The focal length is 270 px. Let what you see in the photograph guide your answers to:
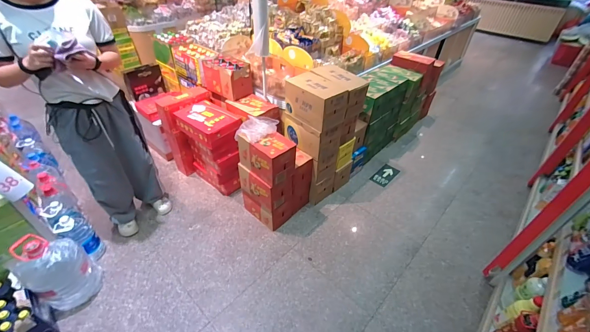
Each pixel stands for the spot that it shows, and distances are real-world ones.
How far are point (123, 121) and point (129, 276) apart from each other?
0.907 m

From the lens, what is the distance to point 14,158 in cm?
194.0

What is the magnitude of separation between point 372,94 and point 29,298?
2.378 m

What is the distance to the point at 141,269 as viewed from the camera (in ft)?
5.350

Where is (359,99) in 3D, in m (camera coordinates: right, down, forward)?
(0.426, -0.440, 1.787)

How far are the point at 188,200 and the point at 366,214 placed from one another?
1380 mm

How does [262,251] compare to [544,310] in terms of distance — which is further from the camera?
[262,251]

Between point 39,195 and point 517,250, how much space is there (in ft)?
9.797

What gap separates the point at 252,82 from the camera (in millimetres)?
2021

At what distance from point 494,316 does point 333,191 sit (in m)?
1.213

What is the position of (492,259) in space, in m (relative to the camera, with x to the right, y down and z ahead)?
(1.287, 0.612, 1.755)

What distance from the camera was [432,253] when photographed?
5.953 ft

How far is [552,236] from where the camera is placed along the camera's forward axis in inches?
55.32

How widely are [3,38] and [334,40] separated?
209.7cm

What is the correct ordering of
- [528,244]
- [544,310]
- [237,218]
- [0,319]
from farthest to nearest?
[237,218] → [528,244] → [0,319] → [544,310]

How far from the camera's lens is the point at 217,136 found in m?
1.745

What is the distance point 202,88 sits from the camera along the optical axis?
2.190m

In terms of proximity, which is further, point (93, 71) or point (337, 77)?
point (337, 77)

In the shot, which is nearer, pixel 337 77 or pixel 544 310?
pixel 544 310

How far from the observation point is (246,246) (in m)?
1.757

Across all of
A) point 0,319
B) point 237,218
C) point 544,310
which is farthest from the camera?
point 237,218

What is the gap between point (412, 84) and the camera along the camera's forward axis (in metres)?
2.560

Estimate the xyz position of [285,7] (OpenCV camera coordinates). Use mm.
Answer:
(-86, -1425, 2417)
